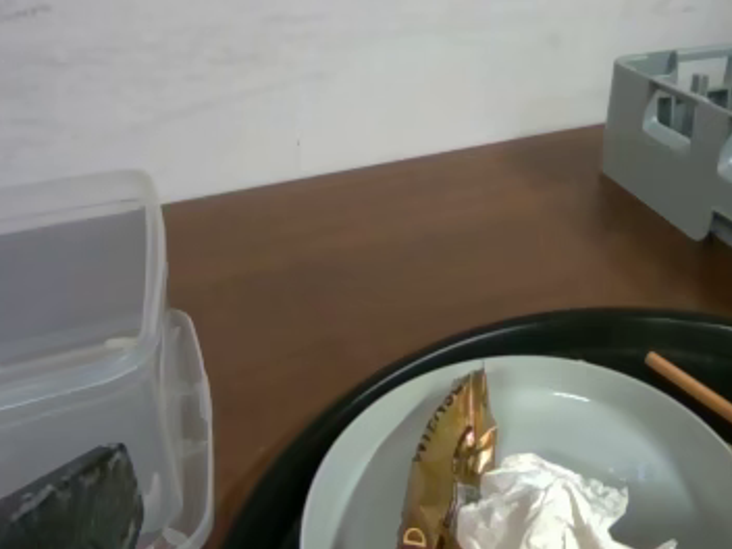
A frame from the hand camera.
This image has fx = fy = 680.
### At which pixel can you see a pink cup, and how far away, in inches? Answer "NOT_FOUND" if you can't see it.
NOT_FOUND

